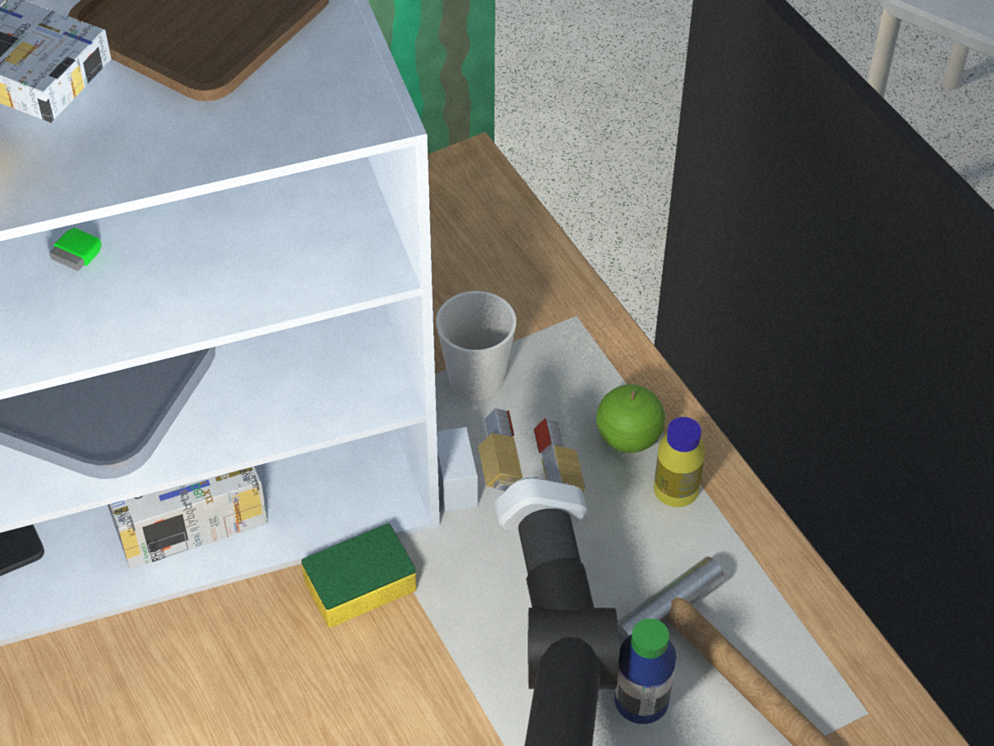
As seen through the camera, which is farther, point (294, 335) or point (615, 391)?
point (615, 391)

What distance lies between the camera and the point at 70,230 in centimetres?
147.3

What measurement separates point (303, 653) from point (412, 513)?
170 mm

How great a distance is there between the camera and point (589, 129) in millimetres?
3078

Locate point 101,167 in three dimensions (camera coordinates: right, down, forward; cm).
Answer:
(-27.7, -14.4, 130.4)

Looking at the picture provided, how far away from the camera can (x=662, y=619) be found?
163.2 centimetres

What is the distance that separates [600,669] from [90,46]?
630mm

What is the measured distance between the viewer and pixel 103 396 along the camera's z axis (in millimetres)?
1586

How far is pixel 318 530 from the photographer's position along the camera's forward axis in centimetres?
170.2

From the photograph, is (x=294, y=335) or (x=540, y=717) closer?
(x=540, y=717)

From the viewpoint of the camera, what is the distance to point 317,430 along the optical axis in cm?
156.9

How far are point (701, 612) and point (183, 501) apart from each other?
1.539 ft

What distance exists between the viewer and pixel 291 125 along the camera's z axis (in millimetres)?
1330

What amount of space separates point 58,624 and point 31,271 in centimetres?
35.0

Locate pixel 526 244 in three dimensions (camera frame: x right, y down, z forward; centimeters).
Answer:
(3.1, -13.4, 193.5)

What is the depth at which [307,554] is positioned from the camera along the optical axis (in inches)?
66.36

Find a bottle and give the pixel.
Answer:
[679, 463]

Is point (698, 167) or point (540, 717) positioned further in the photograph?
point (698, 167)
